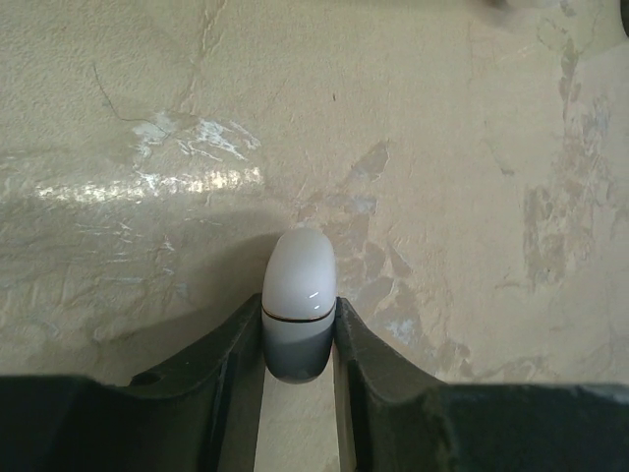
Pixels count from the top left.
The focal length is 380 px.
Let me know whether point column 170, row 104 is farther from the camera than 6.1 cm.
Yep
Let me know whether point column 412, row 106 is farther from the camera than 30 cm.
Nope
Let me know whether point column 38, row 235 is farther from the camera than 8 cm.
Yep
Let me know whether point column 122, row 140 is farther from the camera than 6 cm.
Yep
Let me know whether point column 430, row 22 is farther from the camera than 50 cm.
Nope
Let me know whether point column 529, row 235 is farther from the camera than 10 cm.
Yep
